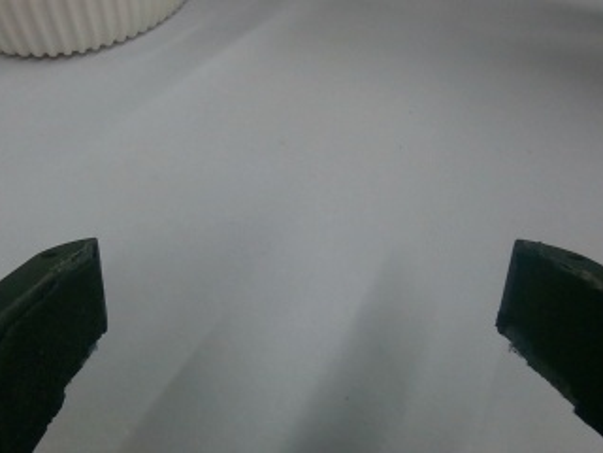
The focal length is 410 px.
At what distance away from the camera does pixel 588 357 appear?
7.4 cm

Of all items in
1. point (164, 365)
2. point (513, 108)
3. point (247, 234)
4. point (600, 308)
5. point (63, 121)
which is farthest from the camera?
point (513, 108)

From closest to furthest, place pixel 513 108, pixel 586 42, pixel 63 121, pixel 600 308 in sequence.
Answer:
pixel 600 308, pixel 63 121, pixel 513 108, pixel 586 42

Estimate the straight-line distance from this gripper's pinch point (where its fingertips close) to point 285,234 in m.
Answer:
0.047

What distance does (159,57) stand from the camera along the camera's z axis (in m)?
0.221

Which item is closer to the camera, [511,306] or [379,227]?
[511,306]

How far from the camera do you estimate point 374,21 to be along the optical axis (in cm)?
27.4

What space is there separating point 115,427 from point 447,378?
0.102 m

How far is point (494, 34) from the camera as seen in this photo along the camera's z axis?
282mm

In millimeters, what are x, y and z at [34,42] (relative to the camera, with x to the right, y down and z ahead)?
(-134, -93, 193)

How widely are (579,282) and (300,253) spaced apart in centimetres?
9.5

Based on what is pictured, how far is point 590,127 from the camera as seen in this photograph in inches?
9.04

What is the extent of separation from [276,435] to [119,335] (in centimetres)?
5.8

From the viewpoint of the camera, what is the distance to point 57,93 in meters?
0.192

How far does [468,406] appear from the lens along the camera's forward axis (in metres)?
0.131

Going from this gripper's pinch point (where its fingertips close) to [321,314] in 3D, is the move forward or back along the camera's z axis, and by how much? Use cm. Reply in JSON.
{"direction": "forward", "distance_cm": 2.8}

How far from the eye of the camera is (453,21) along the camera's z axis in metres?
0.287

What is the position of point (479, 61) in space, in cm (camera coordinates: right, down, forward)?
(10.8, -10.1, 25.9)

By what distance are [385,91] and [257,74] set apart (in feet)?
0.231

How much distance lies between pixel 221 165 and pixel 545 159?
0.157m

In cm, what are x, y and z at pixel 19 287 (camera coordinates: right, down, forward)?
(-4.7, 1.0, 6.4)

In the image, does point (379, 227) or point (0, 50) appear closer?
point (379, 227)

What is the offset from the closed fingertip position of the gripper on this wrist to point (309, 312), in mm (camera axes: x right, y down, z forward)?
(3, 22, 28)

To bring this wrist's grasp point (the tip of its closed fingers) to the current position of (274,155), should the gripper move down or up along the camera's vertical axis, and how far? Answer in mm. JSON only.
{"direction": "up", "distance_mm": 40}

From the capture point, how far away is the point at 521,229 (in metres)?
0.179

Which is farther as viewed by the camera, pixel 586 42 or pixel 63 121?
pixel 586 42

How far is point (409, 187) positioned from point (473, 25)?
172 millimetres
